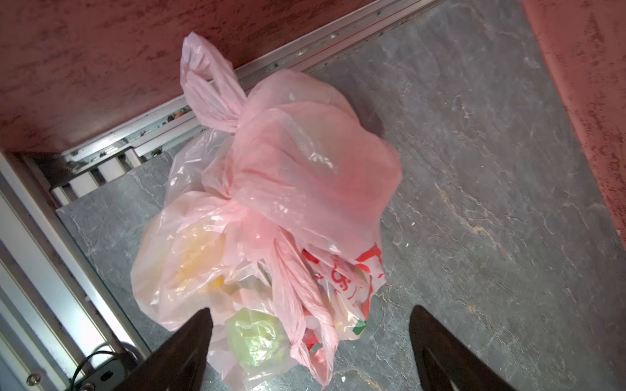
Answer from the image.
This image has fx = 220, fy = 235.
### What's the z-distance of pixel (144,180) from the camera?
23.5 cm

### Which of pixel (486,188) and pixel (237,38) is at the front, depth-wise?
Pixel (237,38)

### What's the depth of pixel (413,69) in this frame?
32.1 cm

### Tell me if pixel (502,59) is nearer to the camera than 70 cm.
Yes

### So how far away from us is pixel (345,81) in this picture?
29.5 cm

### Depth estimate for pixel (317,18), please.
30.8 cm

